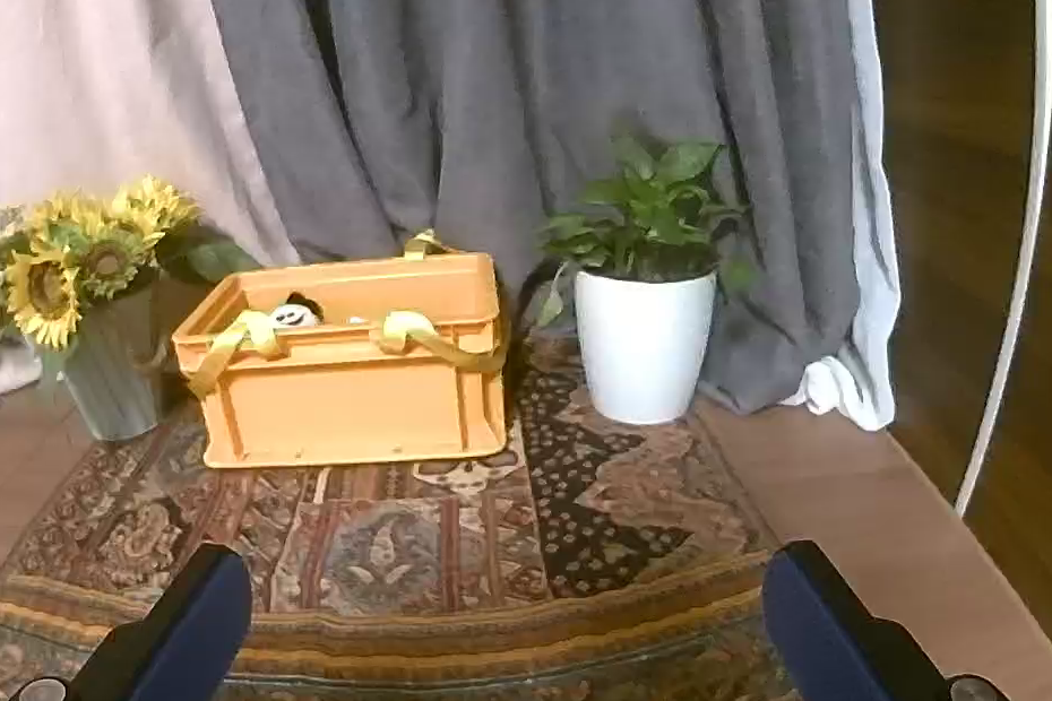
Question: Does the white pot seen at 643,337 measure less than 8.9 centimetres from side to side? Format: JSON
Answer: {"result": false}

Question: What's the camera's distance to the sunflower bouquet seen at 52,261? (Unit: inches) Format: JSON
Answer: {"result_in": 21.2}

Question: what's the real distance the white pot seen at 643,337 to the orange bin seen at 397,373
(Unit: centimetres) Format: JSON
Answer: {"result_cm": 22.6}

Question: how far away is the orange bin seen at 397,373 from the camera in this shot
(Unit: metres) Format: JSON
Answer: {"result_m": 0.604}

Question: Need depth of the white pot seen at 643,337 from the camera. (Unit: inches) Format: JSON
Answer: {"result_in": 25.1}

